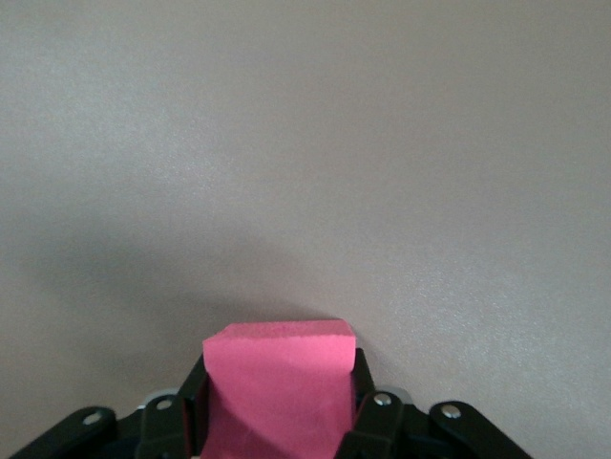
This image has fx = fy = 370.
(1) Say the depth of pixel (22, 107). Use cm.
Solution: ~21.6 centimetres.
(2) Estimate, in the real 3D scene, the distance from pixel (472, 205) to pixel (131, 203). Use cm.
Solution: ~18.9 centimetres.
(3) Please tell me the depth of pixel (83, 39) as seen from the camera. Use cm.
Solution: ~22.1 centimetres.
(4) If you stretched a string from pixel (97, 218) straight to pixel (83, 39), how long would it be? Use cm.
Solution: ~11.1 centimetres.
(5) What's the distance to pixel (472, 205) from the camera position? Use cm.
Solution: ~20.1 centimetres.
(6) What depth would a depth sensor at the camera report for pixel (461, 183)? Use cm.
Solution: ~20.3 centimetres.
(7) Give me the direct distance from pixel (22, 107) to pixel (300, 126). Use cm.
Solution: ~16.5 centimetres.
